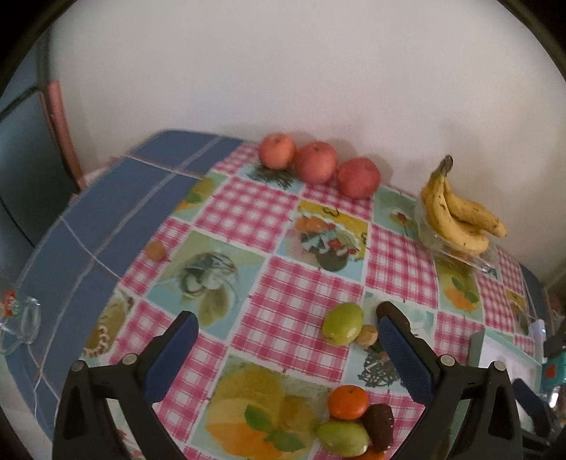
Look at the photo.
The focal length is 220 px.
> Tell me how far into the scene pixel (376, 143) sits, measured from the camera. Answer in cm. Digits only.
36.7
> What distance separates pixel (376, 143) from pixel (462, 193) (cm)? Digits only.
22.3
> Say whether pixel (295, 256) is located less than 14 centimeters from the camera that shot this. Return a boolean.
false
> Less than 30 centimeters between the lens and pixel (318, 385)? Return a boolean.
true
